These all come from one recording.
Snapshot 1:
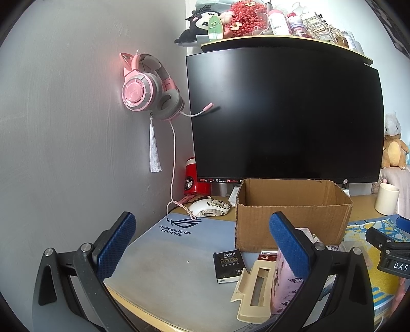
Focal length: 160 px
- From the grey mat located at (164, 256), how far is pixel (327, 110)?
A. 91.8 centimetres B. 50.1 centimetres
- B
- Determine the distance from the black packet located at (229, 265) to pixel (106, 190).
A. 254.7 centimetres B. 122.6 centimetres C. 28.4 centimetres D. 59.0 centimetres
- C
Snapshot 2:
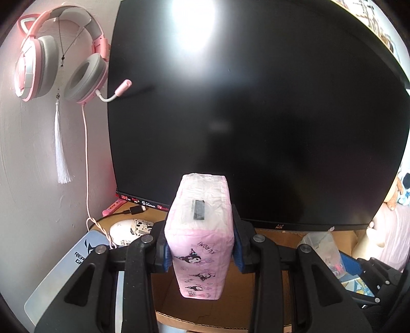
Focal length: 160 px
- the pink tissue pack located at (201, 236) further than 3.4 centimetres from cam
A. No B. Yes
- B
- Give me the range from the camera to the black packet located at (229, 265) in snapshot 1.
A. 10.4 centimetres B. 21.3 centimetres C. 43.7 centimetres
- B
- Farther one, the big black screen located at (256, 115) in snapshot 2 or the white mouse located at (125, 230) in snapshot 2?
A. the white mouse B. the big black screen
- A
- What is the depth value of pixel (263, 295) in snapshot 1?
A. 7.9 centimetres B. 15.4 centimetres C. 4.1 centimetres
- B
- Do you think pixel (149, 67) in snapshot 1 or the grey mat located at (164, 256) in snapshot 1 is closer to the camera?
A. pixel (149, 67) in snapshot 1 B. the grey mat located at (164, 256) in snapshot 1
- B
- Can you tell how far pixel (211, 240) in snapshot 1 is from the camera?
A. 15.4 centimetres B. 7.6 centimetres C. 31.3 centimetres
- C
